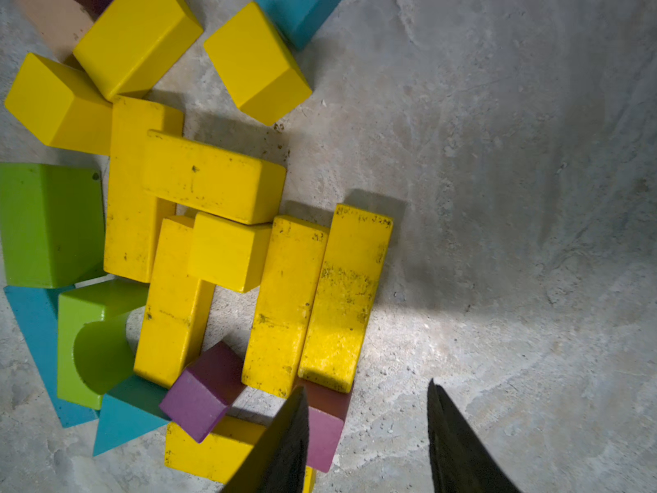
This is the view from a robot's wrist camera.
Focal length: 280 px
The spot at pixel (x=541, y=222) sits 0.131 m from the camera.
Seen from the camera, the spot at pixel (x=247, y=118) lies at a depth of 0.159 m.
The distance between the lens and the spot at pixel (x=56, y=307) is 0.188 m.
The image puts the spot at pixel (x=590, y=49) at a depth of 0.118 m.
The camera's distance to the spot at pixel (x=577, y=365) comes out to 0.136 m.
